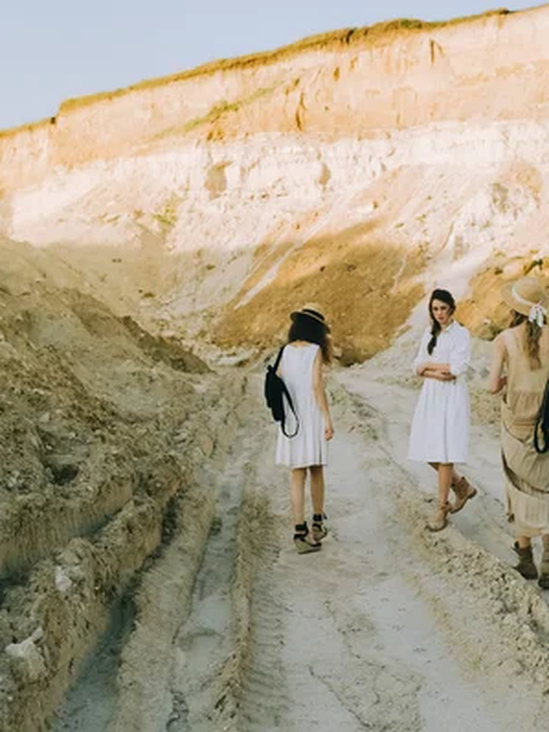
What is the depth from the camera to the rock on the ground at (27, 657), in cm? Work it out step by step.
Opposite edges: (15, 642), (36, 680)
Physical size parallel to the image plane: about 18.0 cm
Size in pixels = sqrt((36 - 15)^2 + (680 - 642)^2) = 43 px
Focal length: about 920 px
Depth = focal length * physical size / size in pixels = 920 * 18.0 / 43 = 385.1 cm
